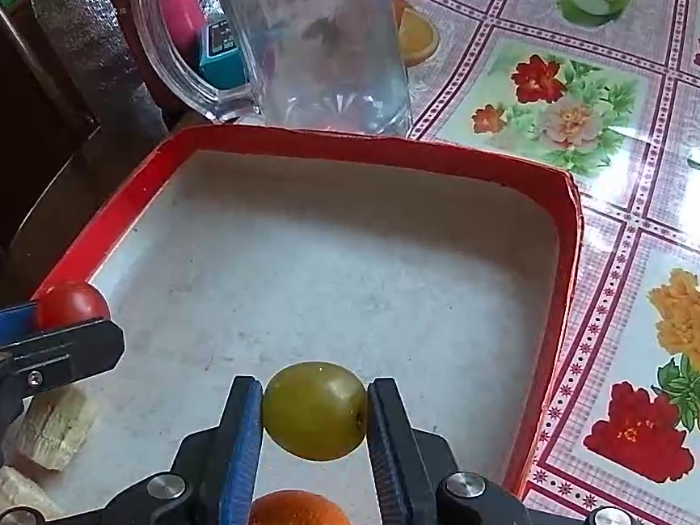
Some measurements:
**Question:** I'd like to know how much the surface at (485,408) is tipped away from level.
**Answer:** about 1°

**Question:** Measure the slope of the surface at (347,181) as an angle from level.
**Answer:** about 31°

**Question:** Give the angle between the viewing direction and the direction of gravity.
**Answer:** about 41°

